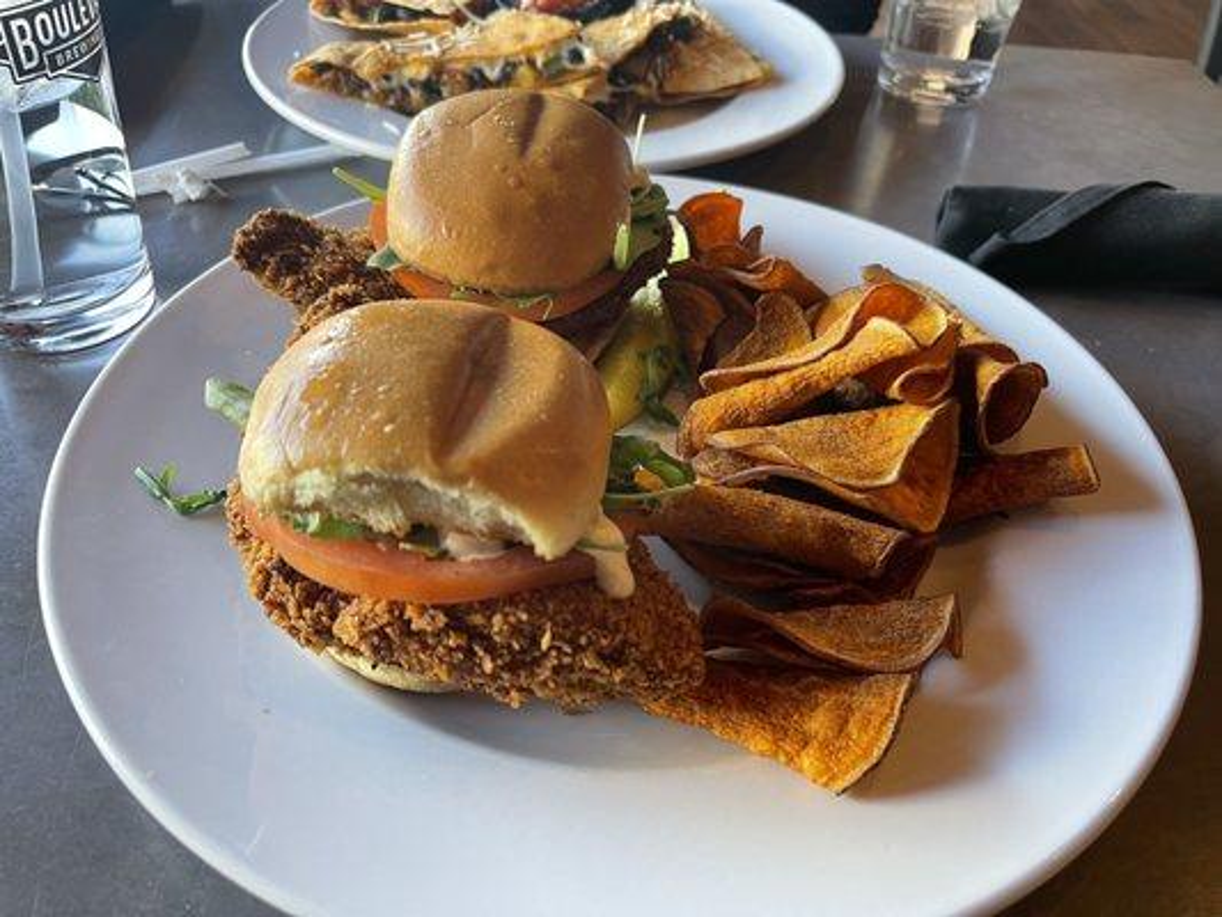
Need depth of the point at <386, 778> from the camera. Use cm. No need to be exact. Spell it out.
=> Forty-one centimetres
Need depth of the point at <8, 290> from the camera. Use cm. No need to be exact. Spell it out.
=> Fifty-seven centimetres
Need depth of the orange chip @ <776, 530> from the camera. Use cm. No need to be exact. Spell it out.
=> Forty-six centimetres
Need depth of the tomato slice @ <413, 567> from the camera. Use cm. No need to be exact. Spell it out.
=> Forty-one centimetres
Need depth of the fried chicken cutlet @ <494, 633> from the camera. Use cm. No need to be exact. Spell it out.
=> Forty-one centimetres
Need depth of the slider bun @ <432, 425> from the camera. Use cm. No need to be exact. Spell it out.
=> Forty centimetres
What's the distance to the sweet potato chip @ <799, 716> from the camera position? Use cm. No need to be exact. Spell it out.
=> Forty-two centimetres
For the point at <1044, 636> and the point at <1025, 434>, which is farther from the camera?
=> The point at <1025, 434>
